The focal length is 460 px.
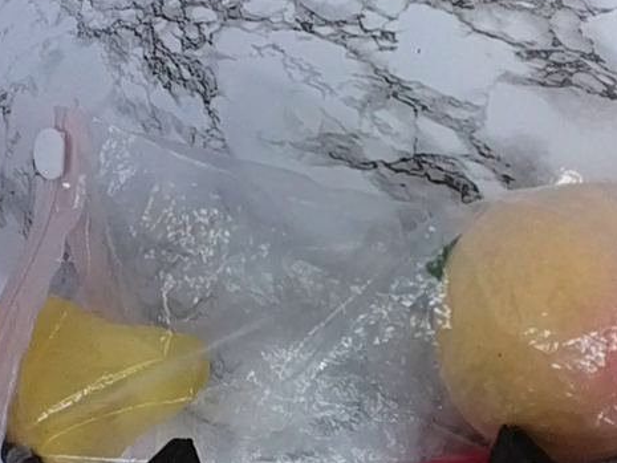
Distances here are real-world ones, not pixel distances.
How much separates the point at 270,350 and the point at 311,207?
60mm

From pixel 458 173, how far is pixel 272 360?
10.3 cm

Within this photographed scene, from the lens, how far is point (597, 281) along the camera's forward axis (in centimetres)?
8.5

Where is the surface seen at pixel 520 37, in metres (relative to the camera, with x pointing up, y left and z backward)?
(0.085, -0.092, -0.172)

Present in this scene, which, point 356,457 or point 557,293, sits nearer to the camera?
point 557,293

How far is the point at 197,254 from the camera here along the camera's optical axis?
7.82 inches

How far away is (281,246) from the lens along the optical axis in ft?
0.611

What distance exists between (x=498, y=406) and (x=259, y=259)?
11.7cm

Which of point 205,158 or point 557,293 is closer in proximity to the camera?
point 557,293

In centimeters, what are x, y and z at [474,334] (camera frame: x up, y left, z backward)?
(-2.4, -3.8, -9.9)

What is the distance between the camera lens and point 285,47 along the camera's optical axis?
209 millimetres

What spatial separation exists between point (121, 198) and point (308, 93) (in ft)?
0.354

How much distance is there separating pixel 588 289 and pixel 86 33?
318 mm

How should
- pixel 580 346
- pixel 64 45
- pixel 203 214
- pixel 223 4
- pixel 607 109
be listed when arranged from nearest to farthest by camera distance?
pixel 580 346, pixel 607 109, pixel 203 214, pixel 223 4, pixel 64 45

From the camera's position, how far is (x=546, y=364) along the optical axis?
0.281 ft

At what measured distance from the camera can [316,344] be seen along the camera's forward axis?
17.3 centimetres

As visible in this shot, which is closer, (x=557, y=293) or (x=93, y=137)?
(x=557, y=293)

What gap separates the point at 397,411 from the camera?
6.18 inches

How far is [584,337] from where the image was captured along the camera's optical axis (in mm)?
82

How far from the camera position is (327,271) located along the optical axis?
0.583 feet

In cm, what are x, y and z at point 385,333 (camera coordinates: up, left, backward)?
(-3.8, -2.8, -16.5)

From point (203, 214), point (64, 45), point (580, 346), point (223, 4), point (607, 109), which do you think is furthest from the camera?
point (64, 45)

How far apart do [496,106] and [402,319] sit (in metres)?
0.093
